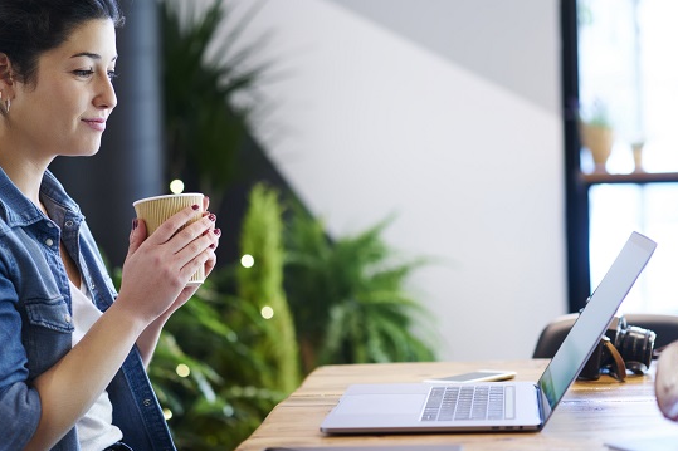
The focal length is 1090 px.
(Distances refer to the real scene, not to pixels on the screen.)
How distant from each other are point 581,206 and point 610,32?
2.45ft

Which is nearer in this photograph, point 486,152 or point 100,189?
point 100,189

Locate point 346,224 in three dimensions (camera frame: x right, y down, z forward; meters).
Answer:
(0.03, -0.01, 4.52)

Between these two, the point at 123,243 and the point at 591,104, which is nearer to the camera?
the point at 123,243

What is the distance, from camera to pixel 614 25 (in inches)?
178

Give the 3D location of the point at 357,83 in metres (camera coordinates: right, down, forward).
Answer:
(0.08, -0.59, 4.48)

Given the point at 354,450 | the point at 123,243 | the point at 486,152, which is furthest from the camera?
the point at 486,152

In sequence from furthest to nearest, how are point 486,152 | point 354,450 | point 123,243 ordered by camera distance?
1. point 486,152
2. point 123,243
3. point 354,450

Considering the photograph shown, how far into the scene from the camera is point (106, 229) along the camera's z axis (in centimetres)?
364

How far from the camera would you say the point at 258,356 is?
3.81 metres

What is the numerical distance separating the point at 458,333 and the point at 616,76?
4.17 ft

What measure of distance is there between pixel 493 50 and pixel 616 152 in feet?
2.21

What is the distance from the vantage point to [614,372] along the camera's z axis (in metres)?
1.99

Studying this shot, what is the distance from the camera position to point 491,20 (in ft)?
14.5

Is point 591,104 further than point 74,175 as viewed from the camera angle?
Yes

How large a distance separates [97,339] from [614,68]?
3408 millimetres

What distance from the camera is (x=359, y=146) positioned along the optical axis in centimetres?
449

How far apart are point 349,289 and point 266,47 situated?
110 cm

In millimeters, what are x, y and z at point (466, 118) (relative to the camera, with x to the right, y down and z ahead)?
(521, -438, 4438)

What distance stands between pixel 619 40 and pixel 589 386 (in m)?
2.92

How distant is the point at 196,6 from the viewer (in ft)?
14.8

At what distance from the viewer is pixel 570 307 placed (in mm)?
4499

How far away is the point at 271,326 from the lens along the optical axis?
3.81 m
